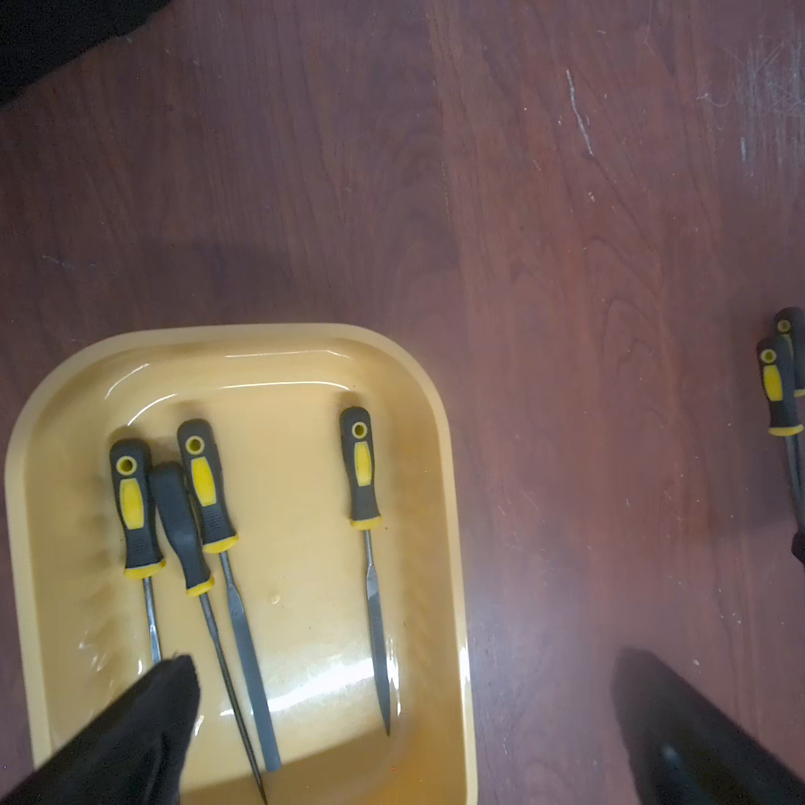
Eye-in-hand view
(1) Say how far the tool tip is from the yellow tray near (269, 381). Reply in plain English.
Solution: Around 7.0in, I'd say.
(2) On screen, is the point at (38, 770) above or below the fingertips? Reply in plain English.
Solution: The point at (38, 770) appears below the fingertips in the camera image.
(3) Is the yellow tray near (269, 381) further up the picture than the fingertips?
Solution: Yes.
